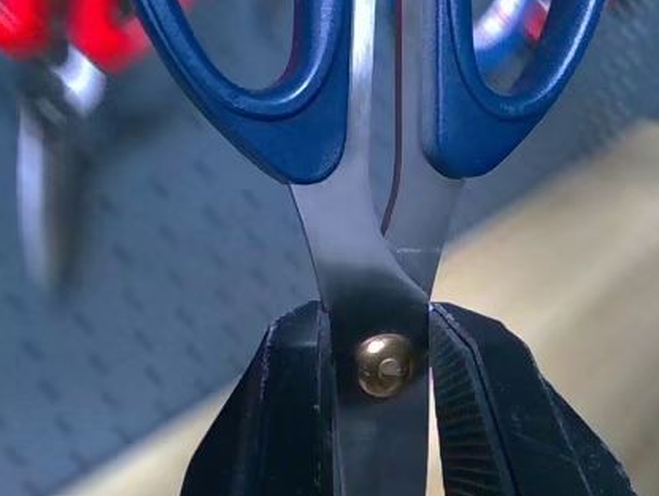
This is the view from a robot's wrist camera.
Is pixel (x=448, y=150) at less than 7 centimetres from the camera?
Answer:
no
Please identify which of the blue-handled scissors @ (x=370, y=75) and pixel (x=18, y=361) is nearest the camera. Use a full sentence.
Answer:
Comparing the blue-handled scissors @ (x=370, y=75) and pixel (x=18, y=361), the smaller distance from the camera belongs to the blue-handled scissors @ (x=370, y=75).
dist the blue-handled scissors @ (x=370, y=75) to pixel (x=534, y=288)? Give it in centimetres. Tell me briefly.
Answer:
From the blue-handled scissors @ (x=370, y=75) to pixel (x=534, y=288) it is 34.9 centimetres.
